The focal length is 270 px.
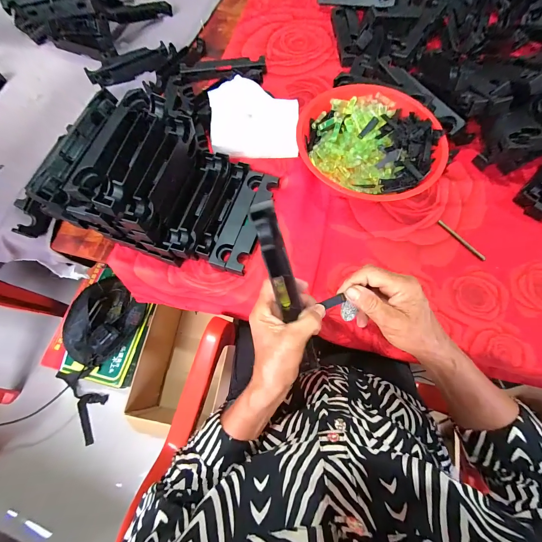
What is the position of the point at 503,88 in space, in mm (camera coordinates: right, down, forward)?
(417, -326, 480)

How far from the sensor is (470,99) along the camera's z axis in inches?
18.92

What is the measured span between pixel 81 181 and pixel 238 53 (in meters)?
0.543

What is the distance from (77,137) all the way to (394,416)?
607 mm

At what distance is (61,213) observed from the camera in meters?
0.383

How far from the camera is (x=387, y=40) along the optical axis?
2.053 feet

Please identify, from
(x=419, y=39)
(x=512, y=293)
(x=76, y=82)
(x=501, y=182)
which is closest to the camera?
(x=512, y=293)

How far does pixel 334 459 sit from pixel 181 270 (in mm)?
346

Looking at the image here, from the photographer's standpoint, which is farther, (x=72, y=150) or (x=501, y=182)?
(x=501, y=182)

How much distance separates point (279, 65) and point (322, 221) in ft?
1.438

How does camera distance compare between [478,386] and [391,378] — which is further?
[391,378]

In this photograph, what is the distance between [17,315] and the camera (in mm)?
1152

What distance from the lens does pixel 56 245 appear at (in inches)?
19.21

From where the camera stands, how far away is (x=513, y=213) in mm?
487

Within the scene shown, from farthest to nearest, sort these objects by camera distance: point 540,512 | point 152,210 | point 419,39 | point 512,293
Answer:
point 419,39 → point 512,293 → point 152,210 → point 540,512

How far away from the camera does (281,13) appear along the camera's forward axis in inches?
28.61

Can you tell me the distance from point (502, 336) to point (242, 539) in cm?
45.1

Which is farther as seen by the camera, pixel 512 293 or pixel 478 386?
pixel 512 293

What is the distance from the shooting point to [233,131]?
1.612 feet

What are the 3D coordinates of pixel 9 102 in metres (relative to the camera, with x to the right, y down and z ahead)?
(-0.604, -0.389, 0.619)

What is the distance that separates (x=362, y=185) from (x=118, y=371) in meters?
0.858

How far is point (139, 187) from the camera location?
0.380 metres

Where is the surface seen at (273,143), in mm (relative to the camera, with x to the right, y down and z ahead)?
(5, -243, 510)
